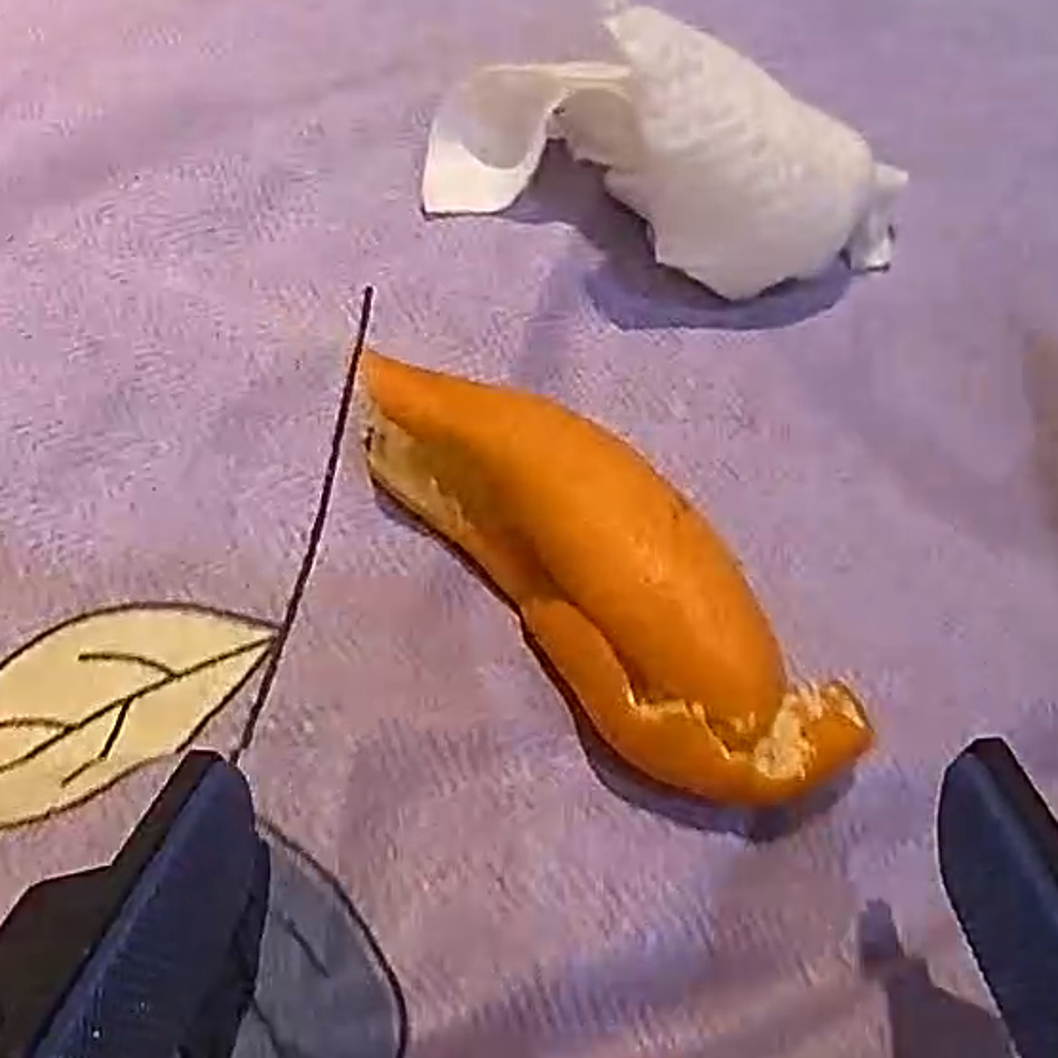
(1) Against the crumpled white tissue, is the purple flowered cloth at pixel 19,168 positioned right or left in this shot?
Solution: Left.
(2) The orange peel is the destination. Which way should the purple flowered cloth at pixel 19,168 be pushed: left or right?
Solution: Right.
(3) Does the orange peel measure under 1 cm across? Yes or no?
Solution: No.
(4) Down or up: in the picture, where is the orange peel compared with the purple flowered cloth at pixel 19,168?
Solution: Down.
